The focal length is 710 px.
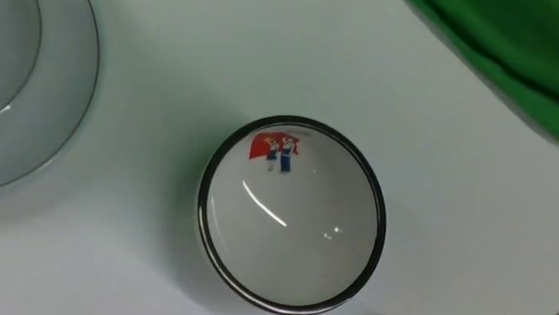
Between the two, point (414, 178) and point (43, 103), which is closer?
point (43, 103)

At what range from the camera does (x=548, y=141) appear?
1.774 feet

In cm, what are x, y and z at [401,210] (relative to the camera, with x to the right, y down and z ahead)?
(8.2, 3.6, 48.7)

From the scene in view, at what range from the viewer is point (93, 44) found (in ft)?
1.36

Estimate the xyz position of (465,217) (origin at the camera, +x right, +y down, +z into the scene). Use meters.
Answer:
(0.128, 0.042, 0.503)

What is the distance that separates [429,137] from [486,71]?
0.07m

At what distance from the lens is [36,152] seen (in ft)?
1.30

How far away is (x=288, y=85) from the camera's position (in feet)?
1.56

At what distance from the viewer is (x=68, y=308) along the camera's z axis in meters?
0.40

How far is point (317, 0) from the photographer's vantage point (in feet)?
1.63

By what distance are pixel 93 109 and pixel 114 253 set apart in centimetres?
8.8

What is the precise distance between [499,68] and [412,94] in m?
0.07

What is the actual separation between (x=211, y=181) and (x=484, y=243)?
0.22m

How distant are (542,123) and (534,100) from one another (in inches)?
0.70

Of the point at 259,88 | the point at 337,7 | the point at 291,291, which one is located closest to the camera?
the point at 291,291

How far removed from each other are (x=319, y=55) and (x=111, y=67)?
0.464ft

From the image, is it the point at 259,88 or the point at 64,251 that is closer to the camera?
the point at 64,251

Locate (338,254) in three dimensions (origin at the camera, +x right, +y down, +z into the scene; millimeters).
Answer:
(35, 57, 419)

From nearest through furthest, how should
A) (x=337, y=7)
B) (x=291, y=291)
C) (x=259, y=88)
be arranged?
(x=291, y=291) → (x=259, y=88) → (x=337, y=7)

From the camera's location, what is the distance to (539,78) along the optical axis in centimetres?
52.9

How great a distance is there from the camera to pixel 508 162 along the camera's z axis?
52.5 centimetres

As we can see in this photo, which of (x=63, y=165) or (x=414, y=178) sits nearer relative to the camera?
(x=63, y=165)

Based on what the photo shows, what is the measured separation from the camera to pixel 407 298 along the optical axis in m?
0.47
